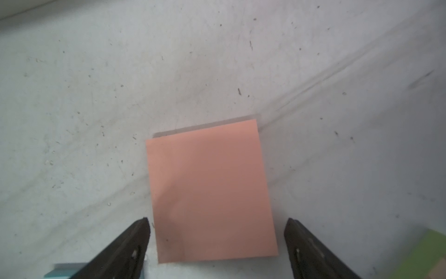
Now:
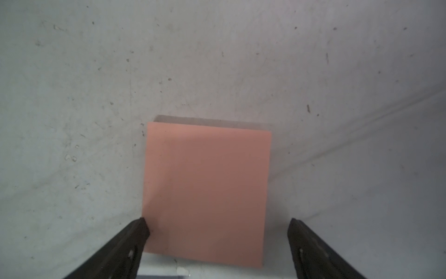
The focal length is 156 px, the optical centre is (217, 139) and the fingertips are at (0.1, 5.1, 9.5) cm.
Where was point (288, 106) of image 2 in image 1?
[221, 92]
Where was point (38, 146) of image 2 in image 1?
[25, 156]
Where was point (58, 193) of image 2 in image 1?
[39, 193]
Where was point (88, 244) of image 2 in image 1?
[63, 237]
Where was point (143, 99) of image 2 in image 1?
[102, 105]
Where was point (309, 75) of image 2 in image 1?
[237, 62]
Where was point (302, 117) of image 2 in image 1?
[234, 100]
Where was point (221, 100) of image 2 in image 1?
[163, 96]
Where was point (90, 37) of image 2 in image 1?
[62, 63]
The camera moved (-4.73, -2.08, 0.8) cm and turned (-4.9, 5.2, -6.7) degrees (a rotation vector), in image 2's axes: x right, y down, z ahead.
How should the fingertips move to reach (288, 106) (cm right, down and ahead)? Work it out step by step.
Same point in image 1: (221, 92)
Lens distortion: small
Corrected for the turn = (221, 92) rotated by (4.9, -5.2, 6.7) degrees = (213, 77)
Shift in x = 213 - 288 = -75 px
Pixels from centre = 213 - 217 = -4 px
Depth = (focal length * move right - pixels from centre * move ahead) / shift = (156 * (-4.73) - (-4) * 0.8) / (-75) = (-737.88 - (-3.2)) / (-75) = -734.68 / (-75) = 9.8 cm
Right of the camera = (x - centre x) * depth / focal length = (288 - 217) * 9.8 / 156 = 4.5 cm
Down from the camera = (y - centre y) * depth / focal length = (106 - 139) * 9.8 / 156 = -2.1 cm
Offset = (right, down, depth) - fingertips = (4.5, -2.1, 9.8) - (0.1, 5.1, 9.5) = (4.4, -7.2, 0.3) cm
Would closing now pinch that exact spot? no
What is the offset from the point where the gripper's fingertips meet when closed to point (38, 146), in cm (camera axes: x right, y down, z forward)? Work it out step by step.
Same point in image 1: (25, 156)
Lens distortion: small
Corrected for the turn = (25, 156) rotated by (4.9, -5.2, 6.7) degrees = (-15, 118)
Shift in x = -15 - 38 = -53 px
Pixels from centre = -15 - 217 = -232 px
Depth = (focal length * move right - pixels from centre * move ahead) / shift = (156 * (-4.73) - (-232) * 0.8) / (-53) = (-737.88 - (-185.6)) / (-53) = -552.28 / (-53) = 10.4 cm
Right of the camera = (x - centre x) * depth / focal length = (38 - 217) * 10.4 / 156 = -11.9 cm
Down from the camera = (y - centre y) * depth / focal length = (146 - 139) * 10.4 / 156 = 0.5 cm
Offset = (right, down, depth) - fingertips = (-11.9, 0.5, 10.4) - (0.1, 5.1, 9.5) = (-12.0, -4.6, 0.9) cm
Would closing now pinch that exact spot? no
